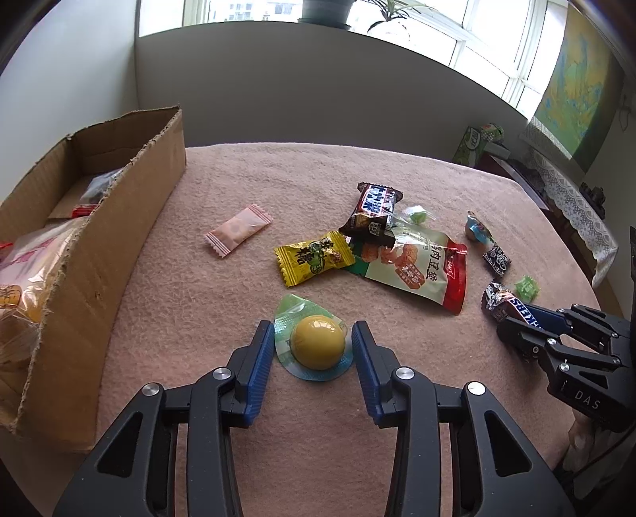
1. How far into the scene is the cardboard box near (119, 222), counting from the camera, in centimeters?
Looks like 10.0 cm.
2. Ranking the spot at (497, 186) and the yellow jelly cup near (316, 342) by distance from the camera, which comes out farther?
Looks like the spot at (497, 186).
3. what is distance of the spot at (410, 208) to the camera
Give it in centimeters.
About 19.7 cm.
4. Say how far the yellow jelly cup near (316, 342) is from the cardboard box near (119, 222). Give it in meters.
0.121 m
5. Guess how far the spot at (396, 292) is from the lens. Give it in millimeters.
About 152 mm from the camera.
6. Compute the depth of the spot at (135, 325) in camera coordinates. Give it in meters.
I'd say 0.107 m.
